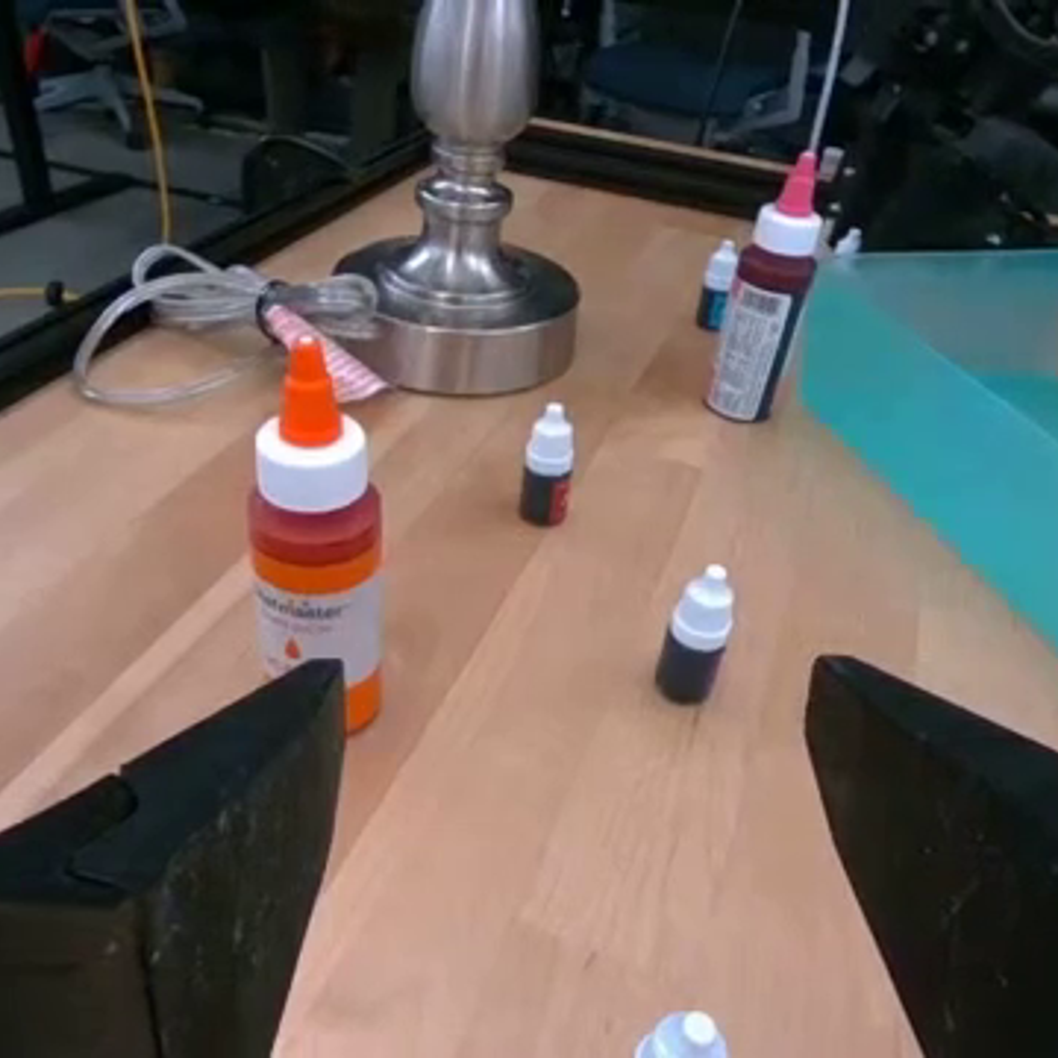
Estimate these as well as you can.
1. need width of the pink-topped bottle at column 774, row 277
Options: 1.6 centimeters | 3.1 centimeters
3.1 centimeters
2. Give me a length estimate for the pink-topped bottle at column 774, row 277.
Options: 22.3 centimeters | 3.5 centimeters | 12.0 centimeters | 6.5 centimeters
12.0 centimeters
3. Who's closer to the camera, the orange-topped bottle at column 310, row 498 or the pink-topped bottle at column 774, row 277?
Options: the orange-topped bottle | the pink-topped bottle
the orange-topped bottle
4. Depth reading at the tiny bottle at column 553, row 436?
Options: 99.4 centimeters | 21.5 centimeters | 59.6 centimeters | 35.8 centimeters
35.8 centimeters
